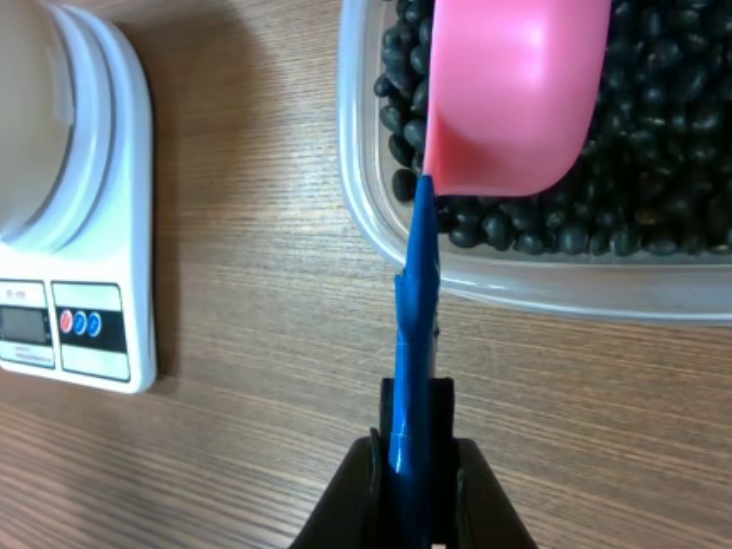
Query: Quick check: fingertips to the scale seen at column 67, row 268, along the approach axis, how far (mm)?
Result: It's 206 millimeters.
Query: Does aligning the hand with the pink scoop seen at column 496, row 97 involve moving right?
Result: yes
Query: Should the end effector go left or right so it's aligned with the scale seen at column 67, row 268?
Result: The scale seen at column 67, row 268? left.
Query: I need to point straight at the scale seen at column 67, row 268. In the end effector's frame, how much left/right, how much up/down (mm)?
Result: Move 201 millimeters to the left and 57 millimeters down.
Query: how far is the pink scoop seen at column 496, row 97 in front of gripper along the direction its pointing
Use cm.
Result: It's 5.1 centimeters.
